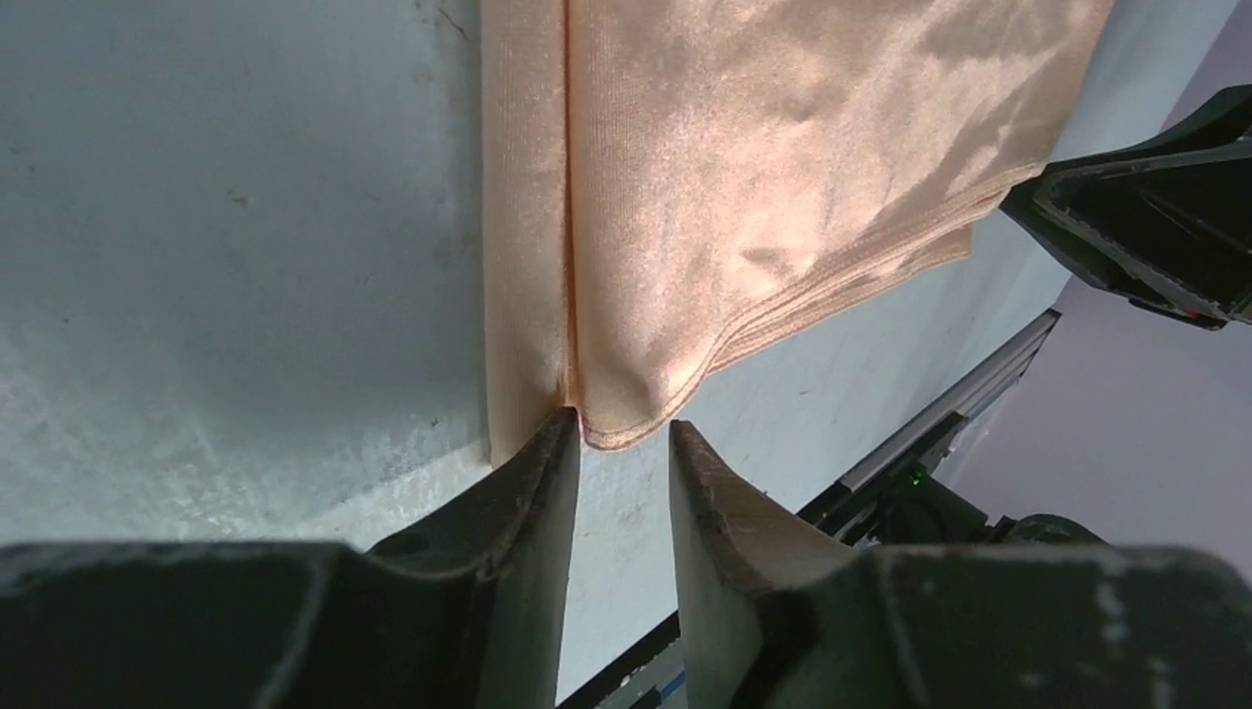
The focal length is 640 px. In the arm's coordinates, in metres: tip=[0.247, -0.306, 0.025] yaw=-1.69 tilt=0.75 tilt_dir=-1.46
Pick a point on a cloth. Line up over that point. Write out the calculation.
Cloth: pixel (753, 154)
Going straight down, the gripper lands at: (597, 411)
Gap right in the picture ≈ 0.054 m
Gap up in the picture ≈ 0.048 m
Picture right, in the arm's axes = (cos(yaw), sin(yaw)) = (cos(-1.69), sin(-1.69)) = (-0.119, -0.993)
Picture up, in the arm's axes = (-sin(yaw), cos(yaw)) = (0.993, -0.119)
Move = gap right * picture right + gap up * picture up = 0.054 * (-0.119, -0.993) + 0.048 * (0.993, -0.119) = (0.041, -0.059) m
New position = tip + move = (0.247, -0.306) + (0.041, -0.059) = (0.288, -0.365) m
Length of the move = sqrt(0.041^2 + (-0.059)^2) = 0.072 m
Lined up to begin with (within 0.02 m)? 0.072 >= 0.02, so no
